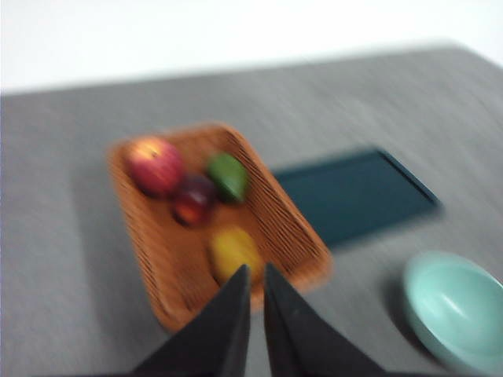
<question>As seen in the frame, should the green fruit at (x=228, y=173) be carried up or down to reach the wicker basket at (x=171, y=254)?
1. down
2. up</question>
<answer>1. down</answer>
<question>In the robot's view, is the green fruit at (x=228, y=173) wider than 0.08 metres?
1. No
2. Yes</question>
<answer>1. No</answer>
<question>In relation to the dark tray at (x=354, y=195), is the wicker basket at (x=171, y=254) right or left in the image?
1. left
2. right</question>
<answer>1. left</answer>
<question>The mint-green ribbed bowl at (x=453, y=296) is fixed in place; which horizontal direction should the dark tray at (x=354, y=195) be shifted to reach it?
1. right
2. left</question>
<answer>1. right</answer>
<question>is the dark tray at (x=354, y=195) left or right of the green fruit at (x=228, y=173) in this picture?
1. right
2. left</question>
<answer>1. right</answer>
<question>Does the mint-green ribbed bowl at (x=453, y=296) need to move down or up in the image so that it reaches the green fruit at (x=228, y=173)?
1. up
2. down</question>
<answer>1. up</answer>
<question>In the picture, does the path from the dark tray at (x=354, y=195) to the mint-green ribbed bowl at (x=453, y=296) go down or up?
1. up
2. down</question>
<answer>2. down</answer>
